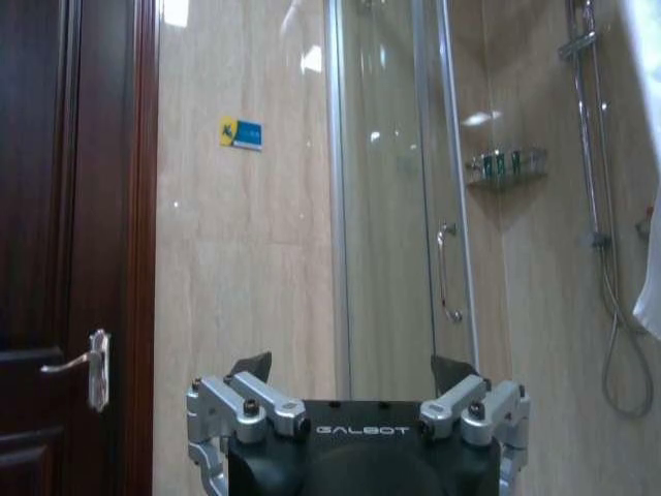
Identify the one closer to the camera: the surface at (332, 24) or the surface at (250, 163).

the surface at (250, 163)

Find the distance between the surface at (80, 272) and the camera. Answer in cm. Round it. Write numbers in words.

eighty-one centimetres

What depth does the camera see the surface at (308, 305) at (cm)? Round it. Write numbers in words.

ninety-eight centimetres

Now determine: the surface at (87, 58) or the surface at (560, 279), which is farther from the camera?

the surface at (560, 279)

Estimate the distance that separates the surface at (560, 279) and the surface at (250, 163). Answer in cm. Round it. Write numbers in words.

one hundred thirteen centimetres

please estimate depth for the surface at (92, 90)
Answer in cm. Round it. Write numbers in words.

eighty-seven centimetres

